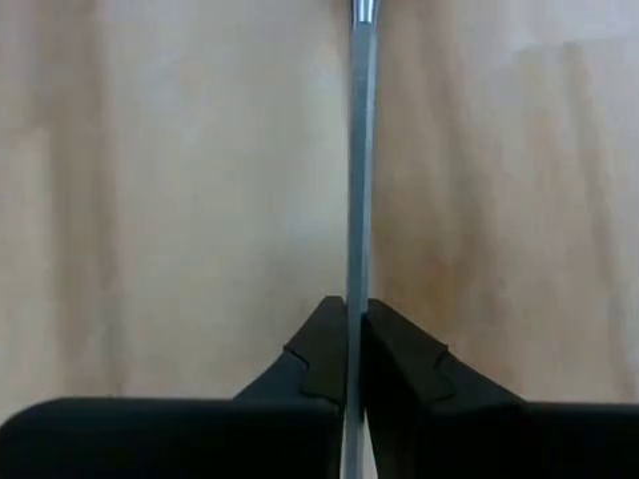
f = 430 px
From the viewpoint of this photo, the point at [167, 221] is 0.112 metres away.
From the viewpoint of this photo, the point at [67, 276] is 0.112 metres away.
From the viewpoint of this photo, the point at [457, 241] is 0.107 metres away.
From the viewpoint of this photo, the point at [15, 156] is 0.115 metres away.
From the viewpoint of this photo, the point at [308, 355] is 0.073 metres away.
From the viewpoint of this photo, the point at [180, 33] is 0.114 metres away.
